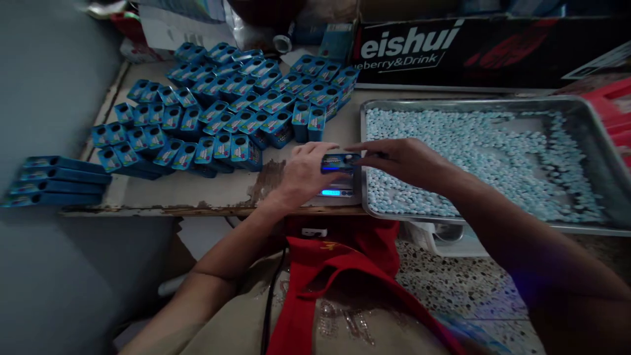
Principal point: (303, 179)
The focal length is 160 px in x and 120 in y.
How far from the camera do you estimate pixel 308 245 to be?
0.310m

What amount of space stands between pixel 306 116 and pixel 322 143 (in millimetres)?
130

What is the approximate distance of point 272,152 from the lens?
1.392 ft

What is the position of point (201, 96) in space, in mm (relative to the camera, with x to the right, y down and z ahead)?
(-264, -286, 409)

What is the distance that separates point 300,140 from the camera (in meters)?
0.410

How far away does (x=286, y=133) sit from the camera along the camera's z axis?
376 mm

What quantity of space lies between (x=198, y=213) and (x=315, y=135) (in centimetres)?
36.9

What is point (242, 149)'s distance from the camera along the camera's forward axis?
12.95 inches

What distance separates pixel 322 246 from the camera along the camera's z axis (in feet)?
1.016

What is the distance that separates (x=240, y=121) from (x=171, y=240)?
86.2cm

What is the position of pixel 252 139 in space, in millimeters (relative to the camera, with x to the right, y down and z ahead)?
(-112, -118, 354)

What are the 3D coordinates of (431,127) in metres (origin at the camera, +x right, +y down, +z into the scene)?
(0.332, -0.179, 0.407)

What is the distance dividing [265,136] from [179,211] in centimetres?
32.4

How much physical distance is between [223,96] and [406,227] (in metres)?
1.159

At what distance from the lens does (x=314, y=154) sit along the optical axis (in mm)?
239

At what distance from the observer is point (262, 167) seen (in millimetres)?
412

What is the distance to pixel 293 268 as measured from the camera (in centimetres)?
22.2
